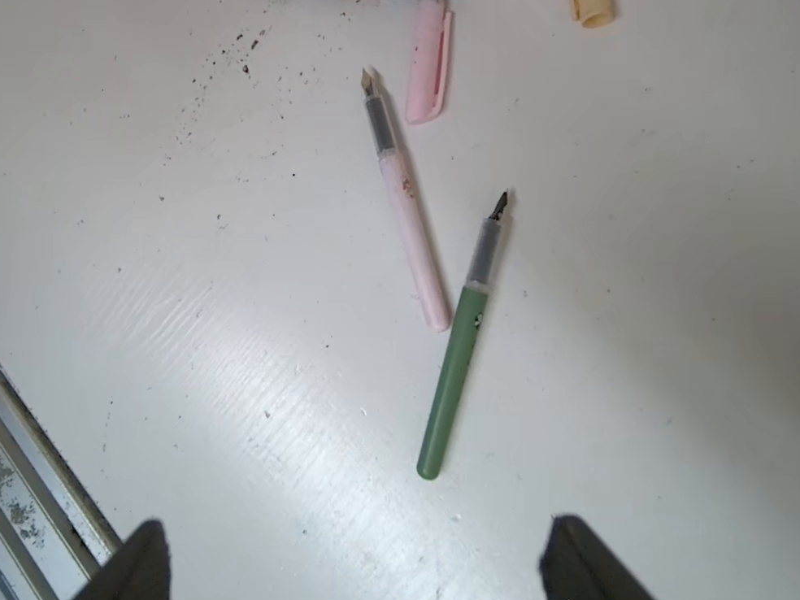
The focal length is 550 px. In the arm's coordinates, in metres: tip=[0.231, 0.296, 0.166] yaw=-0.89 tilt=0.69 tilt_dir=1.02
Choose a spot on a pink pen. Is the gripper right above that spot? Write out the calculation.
Pink pen: pixel (404, 213)
Spot straight below the gripper: (446, 425)
Gap right in the image ≈ -0.016 m
Gap up in the image ≈ 0.089 m
Image right, in the arm's axes = (cos(yaw), sin(yaw)) = (cos(-0.89), sin(-0.89)) = (0.629, -0.777)
Image up, in the arm's axes = (-sin(yaw), cos(yaw)) = (0.777, 0.629)
Move = gap right × image right + gap up × image up = -0.016 × (0.629, -0.777) + 0.089 × (0.777, 0.629) = (0.059, 0.068) m
Goal = tip + move = (0.231, 0.296) + (0.059, 0.068) = (0.290, 0.364) m
Distance to move = √(0.059² + 0.068²) = 0.090 m
Lined up (within 0.02 m)? 0.090 ≥ 0.02, so no
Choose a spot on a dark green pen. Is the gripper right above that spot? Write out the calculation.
Dark green pen: pixel (455, 357)
Spot straight below the gripper: (446, 425)
Gap right in the image ≈ 0.005 m
Gap up in the image ≈ 0.027 m
Image right, in the arm's axes = (cos(yaw), sin(yaw)) = (cos(-0.89), sin(-0.89)) = (0.629, -0.777)
Image up, in the arm's axes = (-sin(yaw), cos(yaw)) = (0.777, 0.629)
Move = gap right × image right + gap up × image up = 0.005 × (0.629, -0.777) + 0.027 × (0.777, 0.629) = (0.024, 0.013) m
Goal = tip + move = (0.231, 0.296) + (0.024, 0.013) = (0.255, 0.309) m
Distance to move = √(0.024² + 0.013²) = 0.027 m
Lined up (within 0.02 m)? 0.027 ≥ 0.02, so no
